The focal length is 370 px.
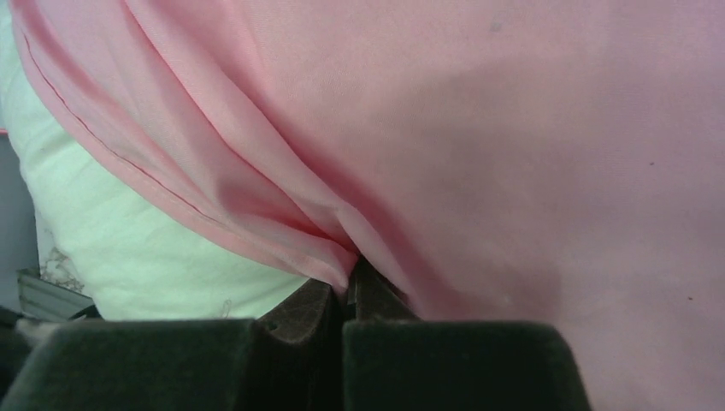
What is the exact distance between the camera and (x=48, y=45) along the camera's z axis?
5.98 inches

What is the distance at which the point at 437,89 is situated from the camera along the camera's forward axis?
11.8 centimetres

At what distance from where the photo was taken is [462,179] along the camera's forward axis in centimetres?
12.3

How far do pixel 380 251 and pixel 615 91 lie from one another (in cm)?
8.8

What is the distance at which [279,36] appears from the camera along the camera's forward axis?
127 millimetres

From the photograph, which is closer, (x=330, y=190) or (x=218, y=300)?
(x=330, y=190)

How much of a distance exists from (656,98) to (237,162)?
13.6 centimetres

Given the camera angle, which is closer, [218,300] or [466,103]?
[466,103]

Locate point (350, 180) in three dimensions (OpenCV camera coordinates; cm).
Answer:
(-0.5, -1.0, 12.9)

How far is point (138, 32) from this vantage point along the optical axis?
137 millimetres

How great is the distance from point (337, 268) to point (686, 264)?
10.7 centimetres

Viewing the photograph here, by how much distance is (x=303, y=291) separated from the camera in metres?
0.097

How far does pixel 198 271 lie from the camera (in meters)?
0.155

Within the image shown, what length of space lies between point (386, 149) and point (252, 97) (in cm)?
5.2

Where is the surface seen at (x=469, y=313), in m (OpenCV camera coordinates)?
(0.038, 0.038, 0.133)

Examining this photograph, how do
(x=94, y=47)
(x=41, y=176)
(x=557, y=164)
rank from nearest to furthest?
(x=557, y=164), (x=94, y=47), (x=41, y=176)

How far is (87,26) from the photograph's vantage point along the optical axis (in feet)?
0.472

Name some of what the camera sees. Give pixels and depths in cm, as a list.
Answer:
- bare pillow (127, 247): 16.4 cm
- cloth (340, 254): 12.4 cm
